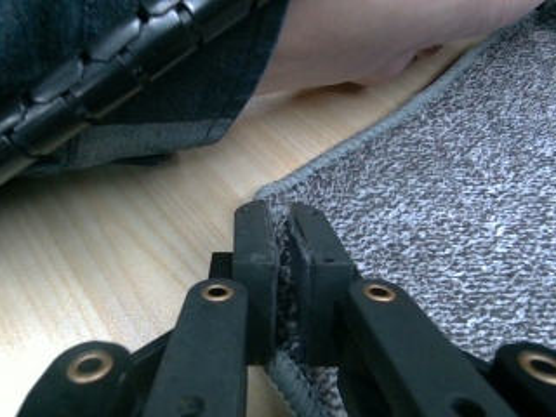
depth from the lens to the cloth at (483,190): 0.133 m
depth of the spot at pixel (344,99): 0.163 m
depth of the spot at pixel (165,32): 0.077 m
